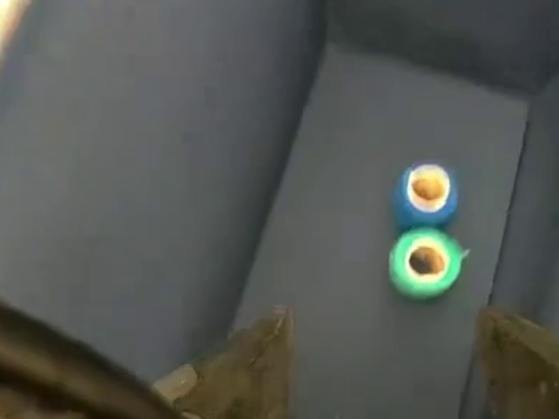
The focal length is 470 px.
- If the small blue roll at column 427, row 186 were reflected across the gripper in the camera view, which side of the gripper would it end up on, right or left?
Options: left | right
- left
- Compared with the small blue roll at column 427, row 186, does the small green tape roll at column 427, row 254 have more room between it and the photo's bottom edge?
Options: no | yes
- no
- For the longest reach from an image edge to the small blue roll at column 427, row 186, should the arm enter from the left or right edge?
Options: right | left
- left
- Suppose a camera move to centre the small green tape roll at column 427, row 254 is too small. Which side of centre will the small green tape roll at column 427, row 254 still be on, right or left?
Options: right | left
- right
